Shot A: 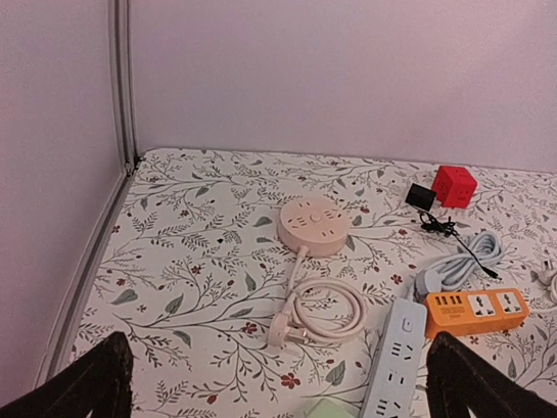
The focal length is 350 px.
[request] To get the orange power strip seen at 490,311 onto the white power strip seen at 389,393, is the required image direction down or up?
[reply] down
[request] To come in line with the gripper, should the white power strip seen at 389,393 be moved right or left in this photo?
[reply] left
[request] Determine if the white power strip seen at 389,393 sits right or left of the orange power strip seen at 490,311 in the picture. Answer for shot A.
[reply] left
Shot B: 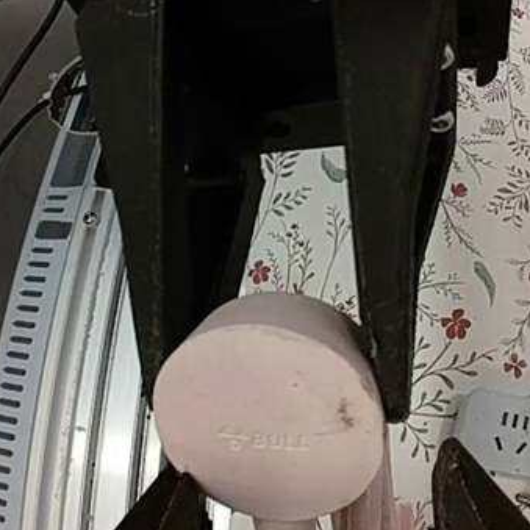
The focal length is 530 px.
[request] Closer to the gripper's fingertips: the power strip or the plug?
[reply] plug
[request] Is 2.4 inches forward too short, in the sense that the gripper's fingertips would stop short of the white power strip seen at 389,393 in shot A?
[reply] yes
